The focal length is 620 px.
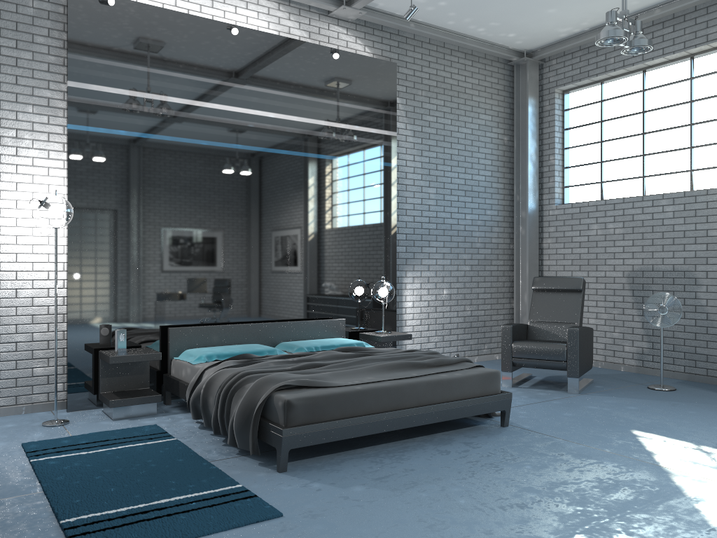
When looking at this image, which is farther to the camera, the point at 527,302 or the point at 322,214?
the point at 527,302

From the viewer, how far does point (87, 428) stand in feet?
15.0

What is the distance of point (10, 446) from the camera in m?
4.11

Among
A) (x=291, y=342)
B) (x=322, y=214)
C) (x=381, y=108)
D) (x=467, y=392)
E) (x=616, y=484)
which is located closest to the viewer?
(x=616, y=484)

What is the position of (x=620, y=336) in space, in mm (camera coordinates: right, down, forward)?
(3046, 787, 7232)

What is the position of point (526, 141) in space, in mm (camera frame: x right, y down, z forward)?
(2192, -1670, 8115)

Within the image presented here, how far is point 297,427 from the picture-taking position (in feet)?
11.8

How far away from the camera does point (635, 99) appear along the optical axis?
7.29 meters

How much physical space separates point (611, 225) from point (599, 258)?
425 millimetres

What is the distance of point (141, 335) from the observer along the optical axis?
5.42 metres

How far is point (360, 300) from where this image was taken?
671 cm

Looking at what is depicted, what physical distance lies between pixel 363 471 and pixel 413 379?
33.8 inches

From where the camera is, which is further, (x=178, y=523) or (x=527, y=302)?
(x=527, y=302)

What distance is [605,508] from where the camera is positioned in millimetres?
3061

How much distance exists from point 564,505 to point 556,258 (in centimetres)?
528

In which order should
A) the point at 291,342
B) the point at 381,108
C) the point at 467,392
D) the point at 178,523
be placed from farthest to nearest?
the point at 381,108, the point at 291,342, the point at 467,392, the point at 178,523

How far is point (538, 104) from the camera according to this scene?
821 cm

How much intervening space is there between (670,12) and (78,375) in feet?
22.3

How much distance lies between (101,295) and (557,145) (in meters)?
5.78

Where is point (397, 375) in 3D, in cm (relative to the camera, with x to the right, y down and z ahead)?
(27, 74, 436)

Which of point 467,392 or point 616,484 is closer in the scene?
point 616,484

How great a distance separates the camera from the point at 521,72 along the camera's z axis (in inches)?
322

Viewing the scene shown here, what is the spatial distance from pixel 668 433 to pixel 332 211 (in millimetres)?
3702
